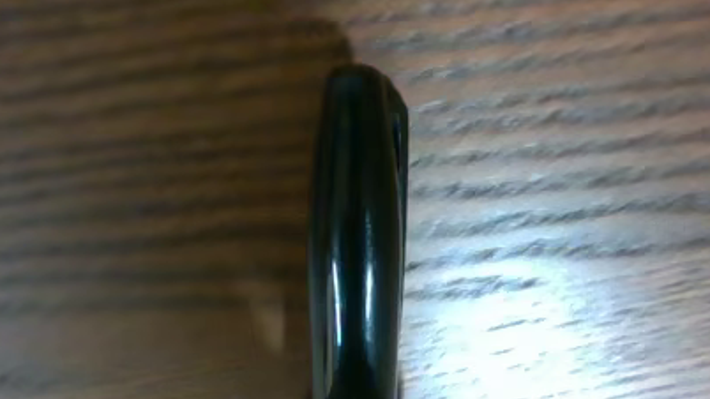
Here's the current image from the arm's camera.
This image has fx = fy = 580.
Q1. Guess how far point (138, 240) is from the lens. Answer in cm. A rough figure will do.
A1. 8cm.

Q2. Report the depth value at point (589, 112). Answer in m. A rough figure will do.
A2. 0.08m.

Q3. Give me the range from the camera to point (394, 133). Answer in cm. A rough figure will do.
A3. 8cm.

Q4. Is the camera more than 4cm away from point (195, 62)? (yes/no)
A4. Yes.

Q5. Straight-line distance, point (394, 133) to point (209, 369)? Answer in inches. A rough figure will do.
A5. 2in.

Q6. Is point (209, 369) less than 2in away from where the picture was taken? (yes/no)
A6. No.

